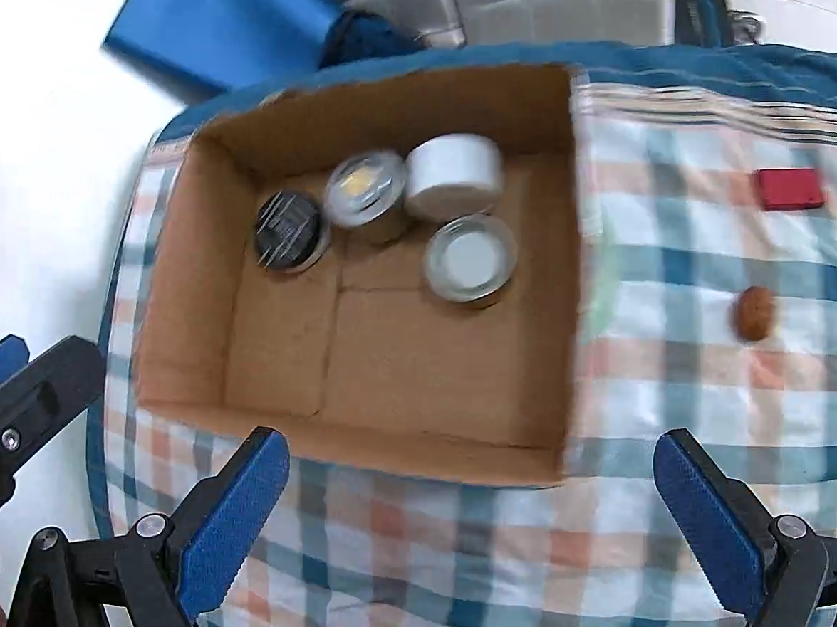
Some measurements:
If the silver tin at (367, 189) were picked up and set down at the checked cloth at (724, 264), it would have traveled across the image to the right.
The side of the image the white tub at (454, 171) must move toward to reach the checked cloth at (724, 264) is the right.
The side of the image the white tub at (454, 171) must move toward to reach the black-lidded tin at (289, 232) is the left.
